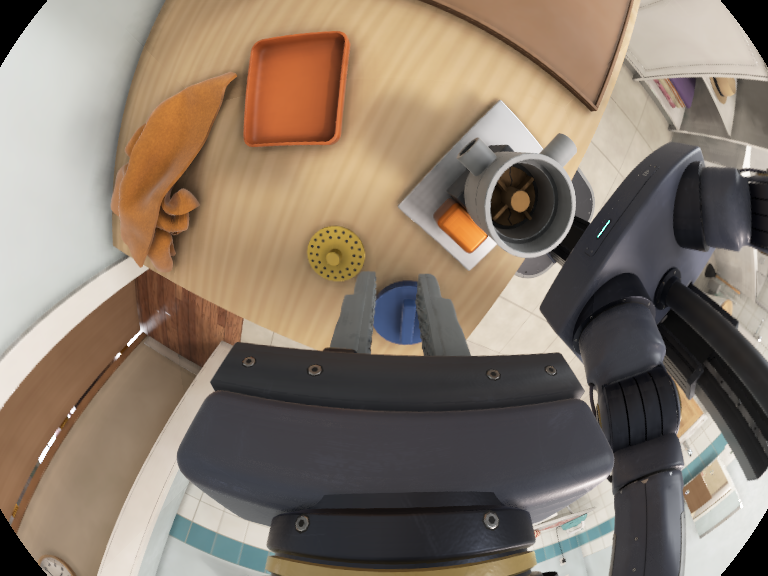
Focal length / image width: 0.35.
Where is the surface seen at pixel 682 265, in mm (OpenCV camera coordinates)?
(569, -43, 275)

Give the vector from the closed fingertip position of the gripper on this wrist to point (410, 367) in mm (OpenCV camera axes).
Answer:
(0, 23, -91)

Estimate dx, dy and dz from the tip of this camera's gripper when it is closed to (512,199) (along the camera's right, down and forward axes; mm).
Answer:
(89, -66, 14)

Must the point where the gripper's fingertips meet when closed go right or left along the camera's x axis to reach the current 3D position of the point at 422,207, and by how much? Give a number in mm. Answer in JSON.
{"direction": "right", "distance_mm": 31}

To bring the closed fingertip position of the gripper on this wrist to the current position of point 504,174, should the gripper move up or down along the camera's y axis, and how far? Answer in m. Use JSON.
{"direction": "up", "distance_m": 0.092}

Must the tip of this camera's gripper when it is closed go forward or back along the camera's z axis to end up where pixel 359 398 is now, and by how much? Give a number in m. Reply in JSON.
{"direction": "back", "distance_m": 0.102}

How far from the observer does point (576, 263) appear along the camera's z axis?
0.344 metres

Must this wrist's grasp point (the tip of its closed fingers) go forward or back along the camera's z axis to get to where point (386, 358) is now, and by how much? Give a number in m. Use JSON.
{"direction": "back", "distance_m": 0.088}

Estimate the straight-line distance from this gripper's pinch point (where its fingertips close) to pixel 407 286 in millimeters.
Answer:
134

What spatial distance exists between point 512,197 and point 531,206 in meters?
0.039

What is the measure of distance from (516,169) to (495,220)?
0.158 feet

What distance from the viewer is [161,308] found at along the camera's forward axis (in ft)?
4.501

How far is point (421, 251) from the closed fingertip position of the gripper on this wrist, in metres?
0.137

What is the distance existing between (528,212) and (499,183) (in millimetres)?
43

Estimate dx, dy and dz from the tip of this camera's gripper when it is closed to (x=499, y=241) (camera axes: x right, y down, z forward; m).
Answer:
(0.072, -0.031, 0.007)

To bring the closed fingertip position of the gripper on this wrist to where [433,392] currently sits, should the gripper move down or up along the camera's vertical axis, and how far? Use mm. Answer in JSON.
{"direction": "down", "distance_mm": 28}

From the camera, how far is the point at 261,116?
0.714 ft

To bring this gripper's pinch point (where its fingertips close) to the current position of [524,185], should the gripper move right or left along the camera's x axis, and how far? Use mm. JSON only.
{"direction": "right", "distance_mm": 105}

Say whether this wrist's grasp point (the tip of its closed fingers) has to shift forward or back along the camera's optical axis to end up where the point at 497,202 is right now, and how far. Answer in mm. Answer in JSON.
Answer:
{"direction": "forward", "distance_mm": 37}

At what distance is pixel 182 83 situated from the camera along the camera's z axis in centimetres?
18.8
